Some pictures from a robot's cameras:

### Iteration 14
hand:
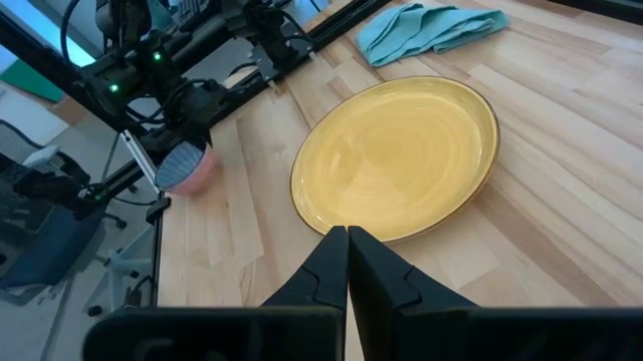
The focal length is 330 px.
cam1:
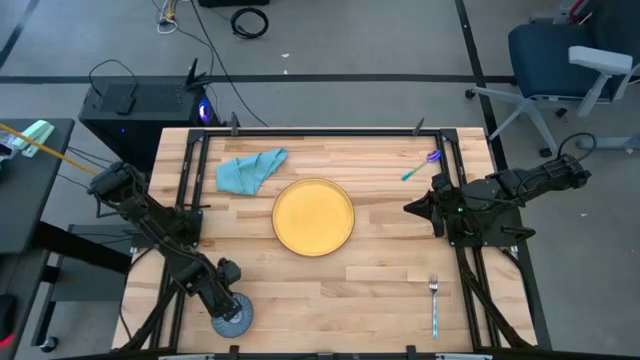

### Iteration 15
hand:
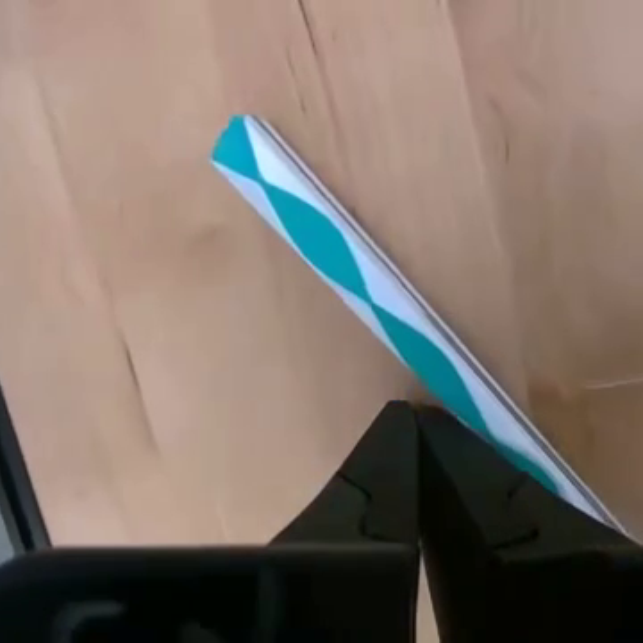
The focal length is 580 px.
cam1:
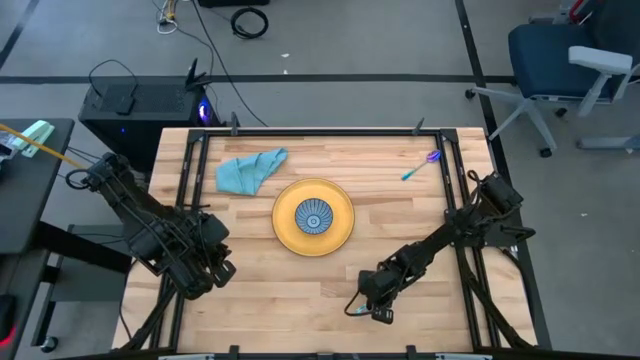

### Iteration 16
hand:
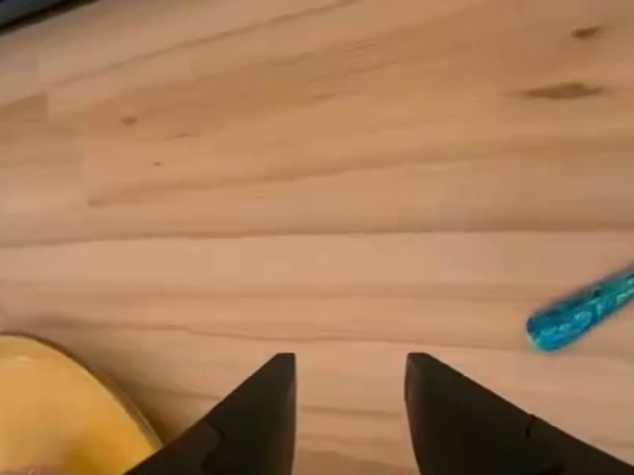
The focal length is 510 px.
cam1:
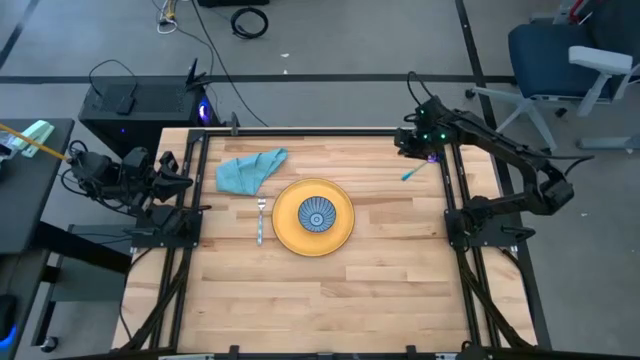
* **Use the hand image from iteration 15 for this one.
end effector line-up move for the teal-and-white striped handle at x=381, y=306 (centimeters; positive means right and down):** (-0.8, -2.5)
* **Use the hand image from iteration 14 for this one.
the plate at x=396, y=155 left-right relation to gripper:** right
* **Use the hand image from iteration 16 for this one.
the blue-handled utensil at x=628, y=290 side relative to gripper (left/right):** right
